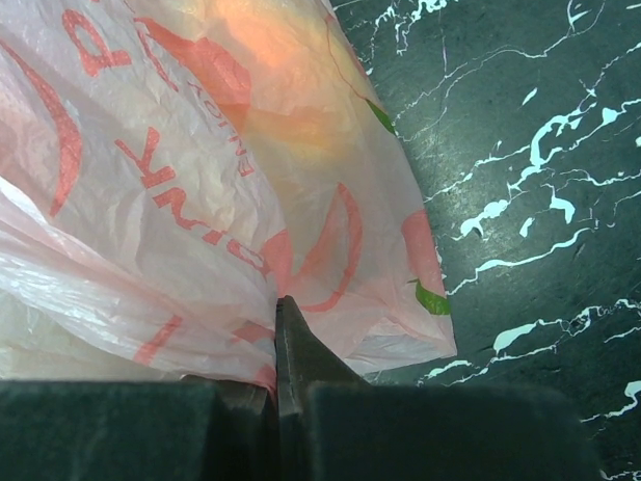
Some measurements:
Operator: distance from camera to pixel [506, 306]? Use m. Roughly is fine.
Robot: ~0.27 meters.
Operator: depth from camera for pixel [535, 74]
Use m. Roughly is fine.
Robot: ~0.24 meters.
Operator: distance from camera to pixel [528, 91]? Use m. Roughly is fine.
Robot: ~0.25 meters.
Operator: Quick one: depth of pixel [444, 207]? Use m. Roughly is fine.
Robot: ~0.26 meters.
